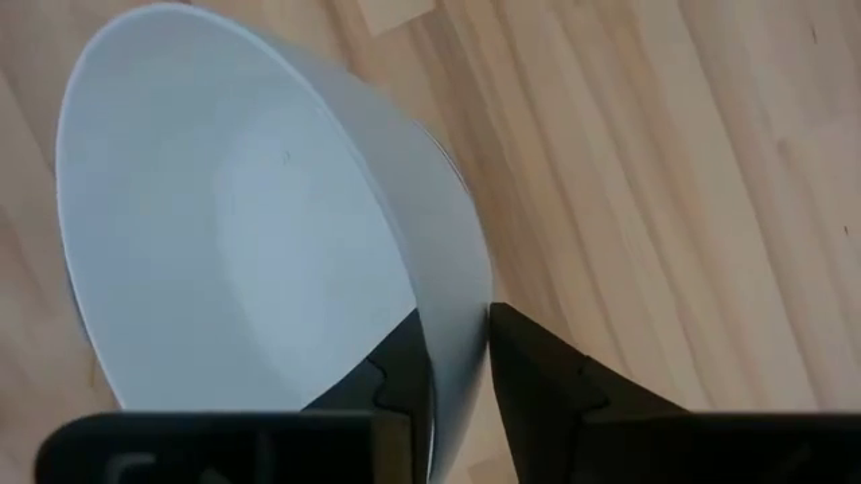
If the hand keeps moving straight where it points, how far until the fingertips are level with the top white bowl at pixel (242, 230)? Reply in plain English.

I'd say 2.2 inches.

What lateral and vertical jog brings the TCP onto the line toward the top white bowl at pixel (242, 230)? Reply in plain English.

Jog 3.1 inches to the left and 0.2 inches up.

